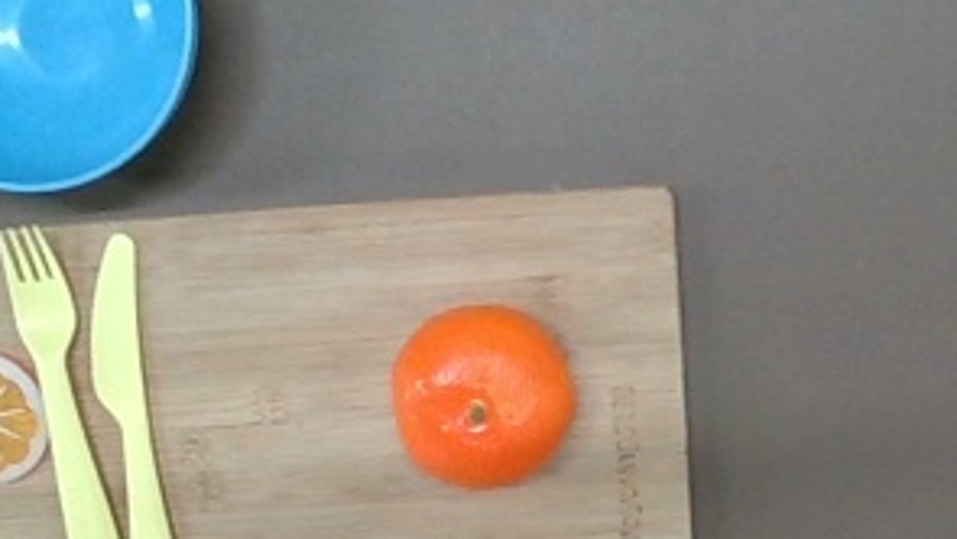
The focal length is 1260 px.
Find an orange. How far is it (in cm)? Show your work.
Location: (484, 394)
Endpoints: (394, 397), (575, 397)
Size in the image = 575 - 394 = 181 px
Real size: about 7.2 cm
Depth = focal length * real size / size in the image = 1260 * 7.2 / 181 = 50.1 cm
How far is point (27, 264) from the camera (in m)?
0.53
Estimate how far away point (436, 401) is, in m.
0.49
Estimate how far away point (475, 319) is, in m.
0.51
